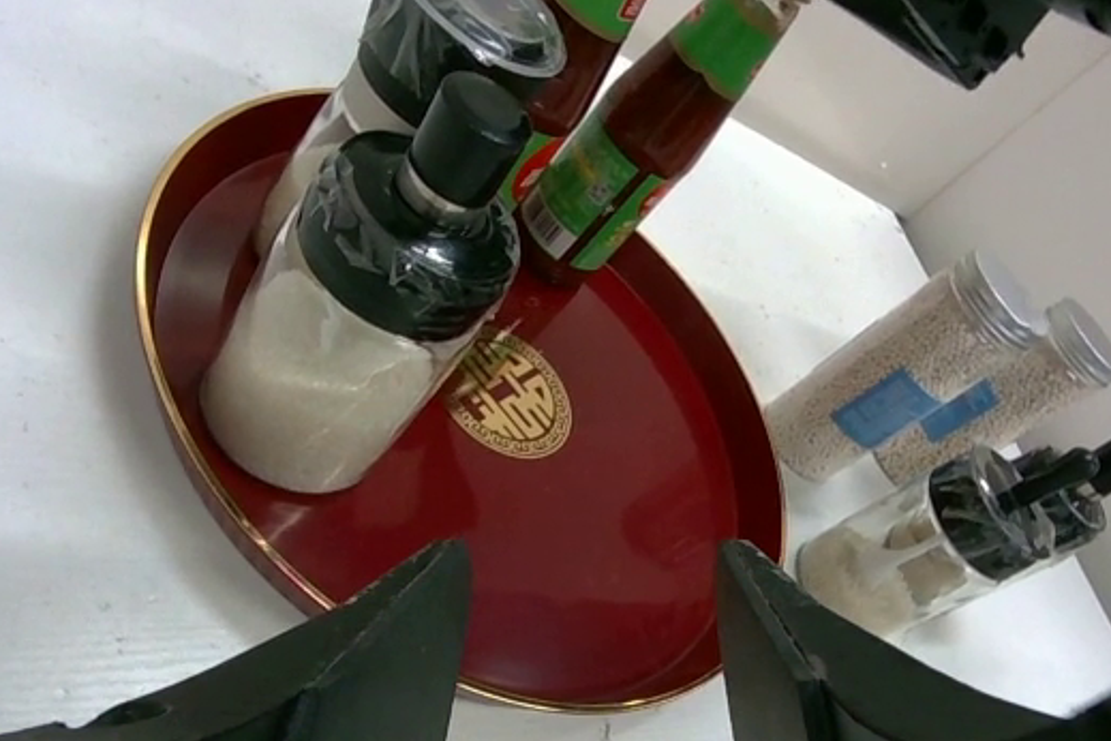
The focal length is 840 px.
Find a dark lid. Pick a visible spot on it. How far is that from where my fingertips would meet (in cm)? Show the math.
Where the fingertips would meet: at (588, 559), depth ≈ 14.9 cm
Dark lid: at (472, 138), depth ≈ 19.9 cm
Forward = object depth - fingertip depth = 19.9 - 14.9 = 5.0 cm
Right of the fingertips ≈ -3.0 cm
Down from the fingertips ≈ -9.5 cm
Distance = √(forward² + right² + down²) = √(5.0² + (-3.0)² + (-9.5)²) = 11.1 cm
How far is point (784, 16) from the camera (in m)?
0.338
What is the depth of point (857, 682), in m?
0.082
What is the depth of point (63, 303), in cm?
26.7
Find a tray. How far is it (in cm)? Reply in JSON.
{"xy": [591, 448], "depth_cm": 38.6}
